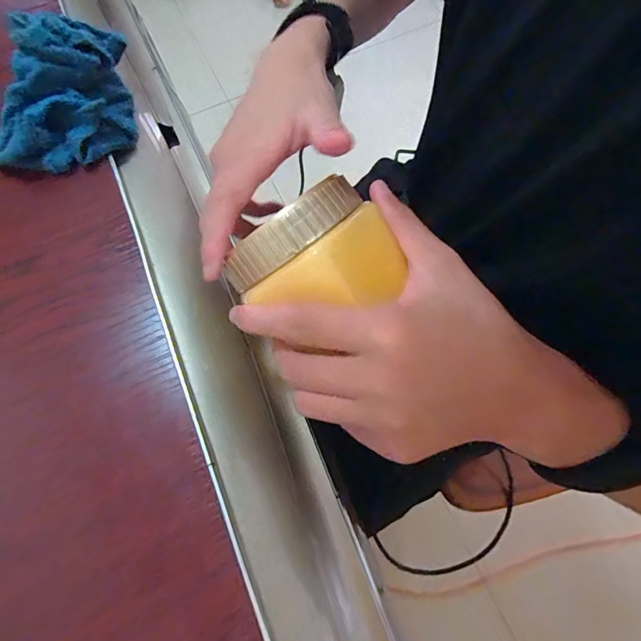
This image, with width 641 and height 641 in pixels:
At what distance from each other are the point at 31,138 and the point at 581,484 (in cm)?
41.4

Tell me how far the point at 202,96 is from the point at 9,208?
6.636ft

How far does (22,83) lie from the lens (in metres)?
0.257

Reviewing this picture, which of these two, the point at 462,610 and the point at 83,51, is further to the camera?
the point at 462,610

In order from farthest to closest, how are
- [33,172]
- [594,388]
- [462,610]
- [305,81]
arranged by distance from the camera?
[462,610] > [33,172] > [305,81] > [594,388]

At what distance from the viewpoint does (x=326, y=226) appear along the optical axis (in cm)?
21.1

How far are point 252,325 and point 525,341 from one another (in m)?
0.136

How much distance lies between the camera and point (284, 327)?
0.665 ft

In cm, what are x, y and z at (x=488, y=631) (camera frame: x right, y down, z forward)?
(32.4, 61.1, 99.7)

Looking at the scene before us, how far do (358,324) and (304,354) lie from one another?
3.5 cm

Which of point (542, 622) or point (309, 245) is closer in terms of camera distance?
point (309, 245)

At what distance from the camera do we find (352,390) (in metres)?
0.206

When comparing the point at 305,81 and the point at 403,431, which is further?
the point at 305,81

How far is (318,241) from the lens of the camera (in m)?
0.208

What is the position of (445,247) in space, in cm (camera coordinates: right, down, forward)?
(6.4, -4.1, 22.9)

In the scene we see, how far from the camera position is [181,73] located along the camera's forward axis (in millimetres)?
1780

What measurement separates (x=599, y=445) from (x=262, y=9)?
209.9 centimetres

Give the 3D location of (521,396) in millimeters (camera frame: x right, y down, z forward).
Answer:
(93, 33, 221)

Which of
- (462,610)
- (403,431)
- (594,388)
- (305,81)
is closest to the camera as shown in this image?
(403,431)

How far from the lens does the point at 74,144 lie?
11.31 inches

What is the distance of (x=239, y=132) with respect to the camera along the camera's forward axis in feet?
0.815

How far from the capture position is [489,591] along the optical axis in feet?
3.349

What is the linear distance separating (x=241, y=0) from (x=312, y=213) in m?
1.922
